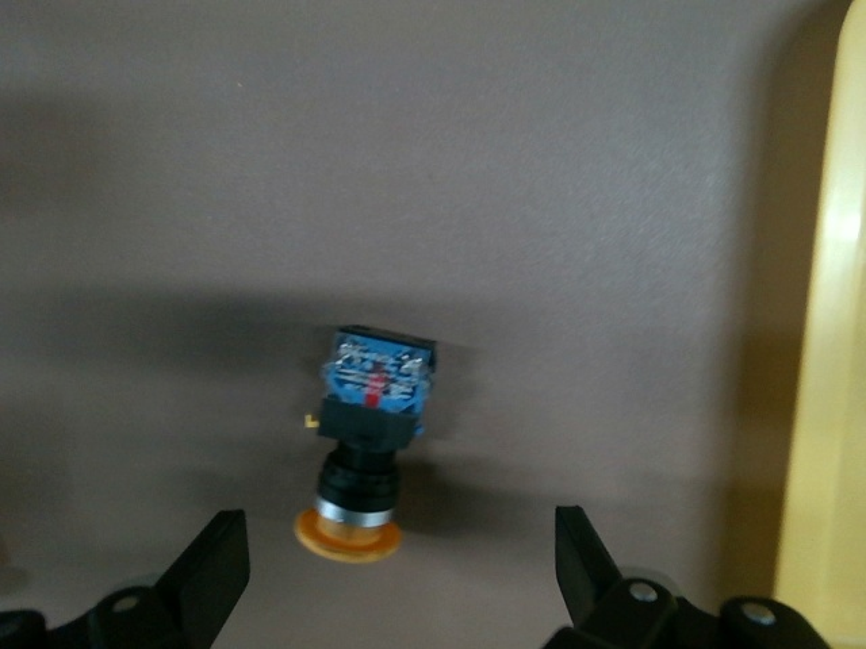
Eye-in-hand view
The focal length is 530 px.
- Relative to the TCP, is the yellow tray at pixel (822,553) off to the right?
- yes
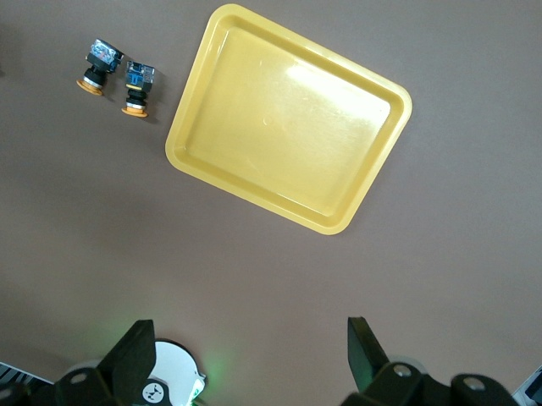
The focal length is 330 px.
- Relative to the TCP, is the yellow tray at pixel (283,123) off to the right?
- yes
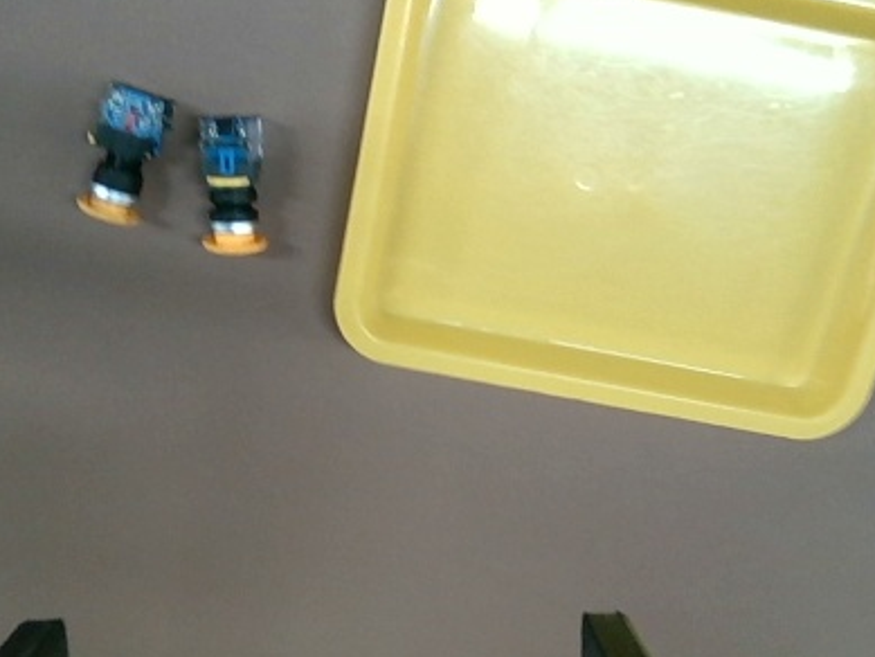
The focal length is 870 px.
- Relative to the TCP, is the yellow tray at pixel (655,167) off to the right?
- yes
